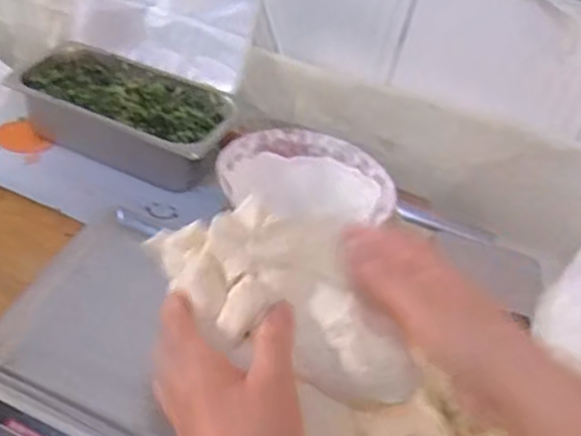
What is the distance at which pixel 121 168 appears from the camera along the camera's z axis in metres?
0.895

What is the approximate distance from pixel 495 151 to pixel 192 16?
44.5cm

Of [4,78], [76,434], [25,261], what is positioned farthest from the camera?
[4,78]

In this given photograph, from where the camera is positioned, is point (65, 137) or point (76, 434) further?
point (65, 137)

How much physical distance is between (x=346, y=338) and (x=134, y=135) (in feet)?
1.741

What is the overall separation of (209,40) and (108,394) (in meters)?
0.594

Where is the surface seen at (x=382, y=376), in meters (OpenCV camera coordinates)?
(0.051, 0.092, 0.411)

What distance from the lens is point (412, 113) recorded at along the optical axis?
3.122 feet

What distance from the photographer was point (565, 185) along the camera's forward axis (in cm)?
90.8

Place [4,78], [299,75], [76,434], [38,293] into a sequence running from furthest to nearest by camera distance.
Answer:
[299,75]
[4,78]
[38,293]
[76,434]

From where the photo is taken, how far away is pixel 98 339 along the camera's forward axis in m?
0.552

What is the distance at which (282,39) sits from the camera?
962 millimetres

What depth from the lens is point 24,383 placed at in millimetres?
508

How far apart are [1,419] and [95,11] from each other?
67.0 cm

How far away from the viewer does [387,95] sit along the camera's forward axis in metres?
0.948

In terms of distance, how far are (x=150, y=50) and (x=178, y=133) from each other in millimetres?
211

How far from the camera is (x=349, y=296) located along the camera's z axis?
0.419m

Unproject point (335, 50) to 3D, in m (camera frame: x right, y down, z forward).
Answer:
(0.059, -0.230, 0.958)

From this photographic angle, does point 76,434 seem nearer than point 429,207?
Yes

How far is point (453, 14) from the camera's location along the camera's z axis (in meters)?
0.884

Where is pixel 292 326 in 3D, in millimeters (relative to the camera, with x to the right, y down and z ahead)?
(0, 65, 417)

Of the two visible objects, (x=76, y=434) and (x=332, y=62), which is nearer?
(x=76, y=434)

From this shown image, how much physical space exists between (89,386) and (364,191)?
1.462ft
